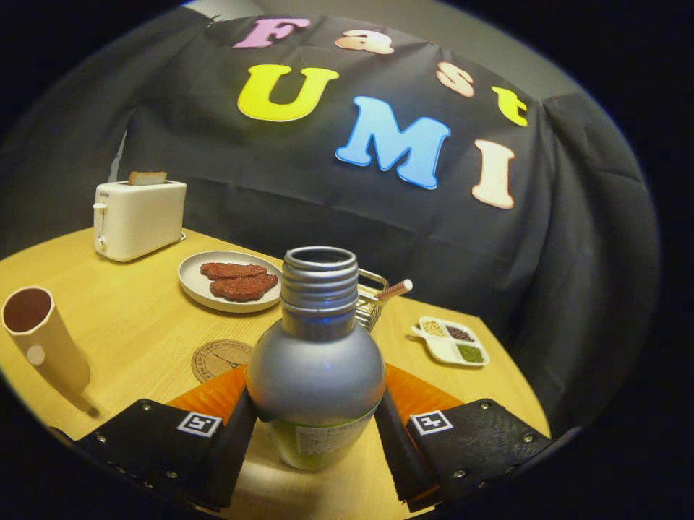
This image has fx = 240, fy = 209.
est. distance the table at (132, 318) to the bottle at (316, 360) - 28.4 cm
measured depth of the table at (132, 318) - 19.7 cm
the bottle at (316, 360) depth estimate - 7.9 cm
